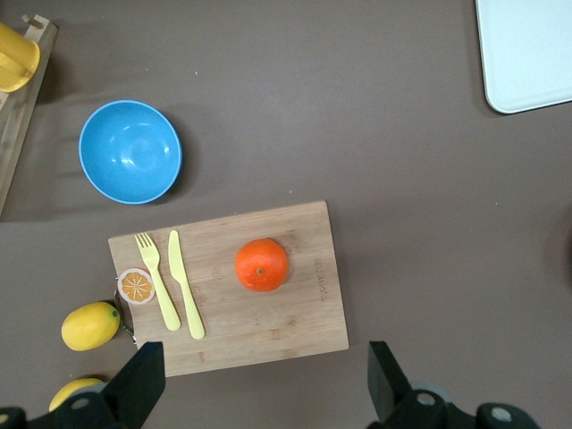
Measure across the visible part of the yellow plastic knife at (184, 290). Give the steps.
Real size ≈ 17.0 cm
Opposite edges: (169, 235), (198, 339)
Size in pixels = √((198 - 169)² + (339 - 235)²) = 108 px
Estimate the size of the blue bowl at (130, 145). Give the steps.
Real size ≈ 13.6 cm
Opposite edges: (92, 114), (167, 190)
Size in pixels = √((167 - 92)² + (190 - 114)²) = 107 px
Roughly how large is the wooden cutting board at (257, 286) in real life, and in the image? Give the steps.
Real size ≈ 32.7 cm
Opposite edges: (129, 307), (337, 274)
Size in pixels = √((337 - 129)² + (307 - 274)²) = 211 px
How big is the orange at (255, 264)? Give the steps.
Real size ≈ 7.3 cm
Opposite edges: (235, 264), (288, 264)
Size in pixels = 288 - 235 = 53 px
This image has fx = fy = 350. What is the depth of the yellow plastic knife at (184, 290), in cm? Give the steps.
Depth = focal length · real size / size in pixels = 350 · 17.0 / 108 = 55.1 cm
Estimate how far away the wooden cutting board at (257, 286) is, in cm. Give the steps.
Depth = focal length · real size / size in pixels = 350 · 32.7 / 211 = 54.2 cm
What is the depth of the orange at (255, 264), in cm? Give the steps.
Depth = focal length · real size / size in pixels = 350 · 7.3 / 53 = 48.2 cm
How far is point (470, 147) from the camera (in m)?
0.503
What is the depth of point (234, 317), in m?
0.541
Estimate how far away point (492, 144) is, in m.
0.502
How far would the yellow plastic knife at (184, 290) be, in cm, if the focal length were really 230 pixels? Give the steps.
Depth = focal length · real size / size in pixels = 230 · 17.0 / 108 = 36.2 cm
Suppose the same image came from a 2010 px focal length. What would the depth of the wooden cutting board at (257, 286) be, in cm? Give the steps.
Depth = focal length · real size / size in pixels = 2010 · 32.7 / 211 = 311.5 cm
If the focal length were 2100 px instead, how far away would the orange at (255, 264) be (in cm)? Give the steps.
Depth = focal length · real size / size in pixels = 2100 · 7.3 / 53 = 289.2 cm
